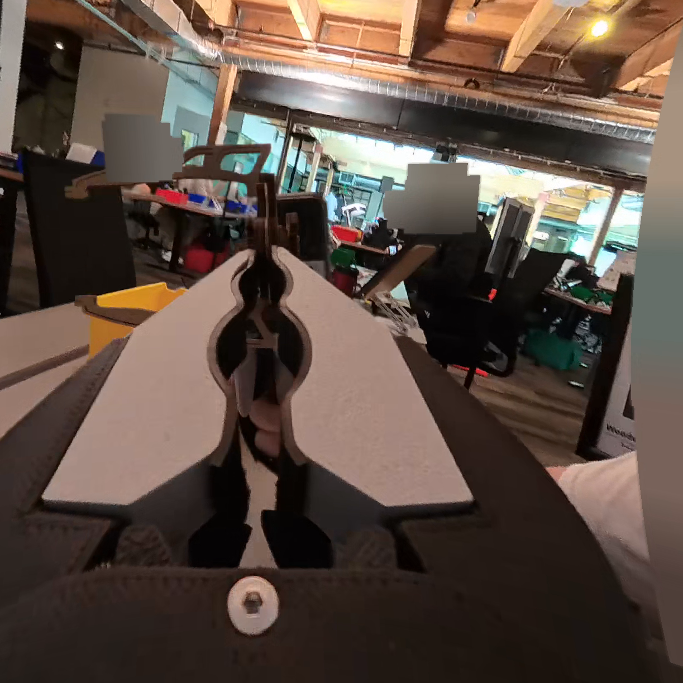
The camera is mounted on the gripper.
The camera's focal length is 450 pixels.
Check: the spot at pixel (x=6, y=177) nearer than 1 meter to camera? No.
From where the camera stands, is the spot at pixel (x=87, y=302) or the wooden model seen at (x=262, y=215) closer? The wooden model seen at (x=262, y=215).
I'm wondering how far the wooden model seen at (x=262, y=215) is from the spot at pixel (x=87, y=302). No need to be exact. 0.4 meters.
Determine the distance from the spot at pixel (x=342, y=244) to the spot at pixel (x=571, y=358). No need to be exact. 2.5 meters.
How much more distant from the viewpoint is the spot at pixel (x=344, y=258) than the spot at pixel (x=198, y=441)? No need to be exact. 2.7 meters.
